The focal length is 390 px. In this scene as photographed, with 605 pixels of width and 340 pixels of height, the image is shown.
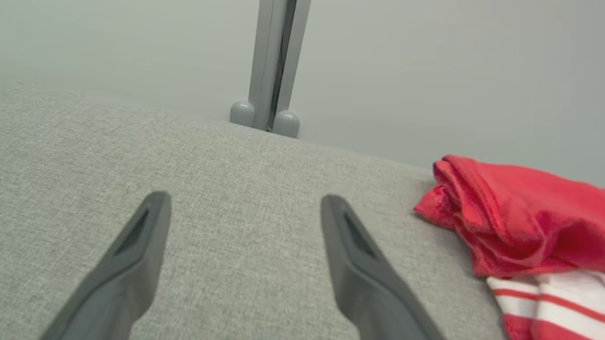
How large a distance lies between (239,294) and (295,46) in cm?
42.8

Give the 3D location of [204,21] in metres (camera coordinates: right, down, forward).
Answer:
(-0.137, -0.207, 0.522)

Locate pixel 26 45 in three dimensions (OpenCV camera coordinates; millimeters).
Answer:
(-460, -210, 582)

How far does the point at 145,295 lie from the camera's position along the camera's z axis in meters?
0.08

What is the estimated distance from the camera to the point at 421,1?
1.562 feet

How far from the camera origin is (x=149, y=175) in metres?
0.22

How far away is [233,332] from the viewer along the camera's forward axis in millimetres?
147

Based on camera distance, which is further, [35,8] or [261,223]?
[35,8]

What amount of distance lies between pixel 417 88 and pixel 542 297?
39.9 centimetres

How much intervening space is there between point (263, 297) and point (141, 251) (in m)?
0.10

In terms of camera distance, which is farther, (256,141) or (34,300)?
(256,141)

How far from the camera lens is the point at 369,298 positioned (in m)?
0.08

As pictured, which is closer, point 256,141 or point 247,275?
point 247,275

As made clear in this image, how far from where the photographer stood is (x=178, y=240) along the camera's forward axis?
0.18 meters

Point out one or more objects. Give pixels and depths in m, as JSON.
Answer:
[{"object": "grey post", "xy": [287, 16], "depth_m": 0.521}]

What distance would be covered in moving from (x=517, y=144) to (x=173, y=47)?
500mm

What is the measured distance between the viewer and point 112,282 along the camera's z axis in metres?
0.07

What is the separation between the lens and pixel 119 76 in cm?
58.6
